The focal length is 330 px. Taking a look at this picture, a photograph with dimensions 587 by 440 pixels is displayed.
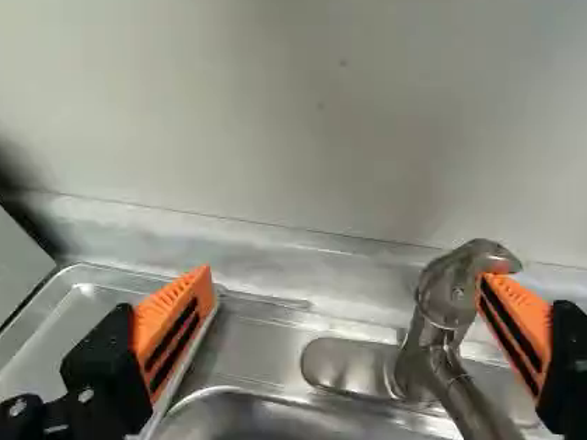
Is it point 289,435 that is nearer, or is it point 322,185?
point 322,185

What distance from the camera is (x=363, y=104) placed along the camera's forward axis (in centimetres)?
25.0

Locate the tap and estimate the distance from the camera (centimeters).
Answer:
[485, 428], 16.4 centimeters

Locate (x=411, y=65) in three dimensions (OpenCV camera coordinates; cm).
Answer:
(8.3, -11.0, 21.7)

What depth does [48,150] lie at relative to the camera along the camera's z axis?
0.41 metres

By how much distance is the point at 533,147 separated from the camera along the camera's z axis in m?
0.23

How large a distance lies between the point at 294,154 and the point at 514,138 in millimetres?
186

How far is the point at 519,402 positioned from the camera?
12.08 inches

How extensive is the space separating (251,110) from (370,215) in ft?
0.51

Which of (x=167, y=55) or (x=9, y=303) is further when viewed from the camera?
(x=9, y=303)

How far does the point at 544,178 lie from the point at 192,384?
39.3 cm

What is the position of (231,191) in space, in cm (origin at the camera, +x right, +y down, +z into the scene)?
(-6.5, -3.2, 36.9)

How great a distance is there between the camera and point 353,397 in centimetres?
33.9

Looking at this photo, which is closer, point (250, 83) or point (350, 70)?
point (350, 70)

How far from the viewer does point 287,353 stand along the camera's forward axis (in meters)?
0.38

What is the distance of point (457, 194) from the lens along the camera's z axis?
28.5 centimetres

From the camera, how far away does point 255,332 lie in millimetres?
403

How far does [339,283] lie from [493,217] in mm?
185
